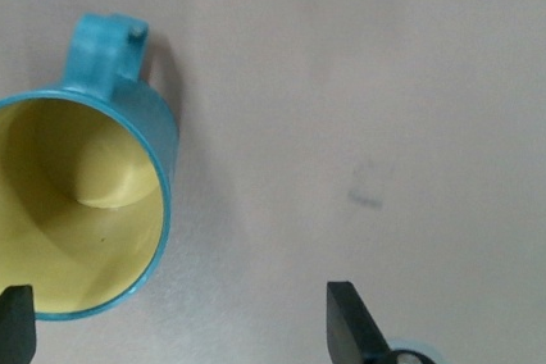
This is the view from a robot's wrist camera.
**Tool tip moves 6cm along its heading. Still short of the cup near (55, 205) afterwards? Format: JSON**
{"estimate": true}

**How far to the left or right of where the gripper is pointing is the cup near (55, 205)? Give it in centimetres. Format: JSON Count right as positive.**
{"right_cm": -6.6}

**For alignment with the cup near (55, 205), how much vertical motion in the tool frame does the gripper need? Give it in centimetres. Format: JSON Use signs: + is down.**
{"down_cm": -0.3}

